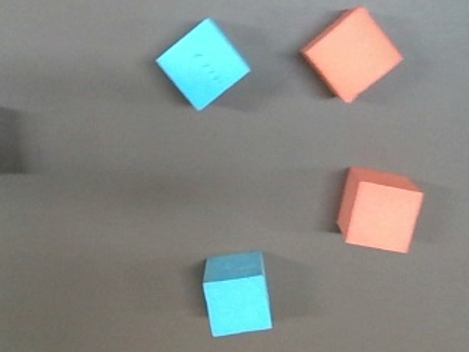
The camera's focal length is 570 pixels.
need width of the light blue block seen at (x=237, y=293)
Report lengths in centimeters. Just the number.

6.1

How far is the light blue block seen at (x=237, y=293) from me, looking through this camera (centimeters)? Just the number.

55.1

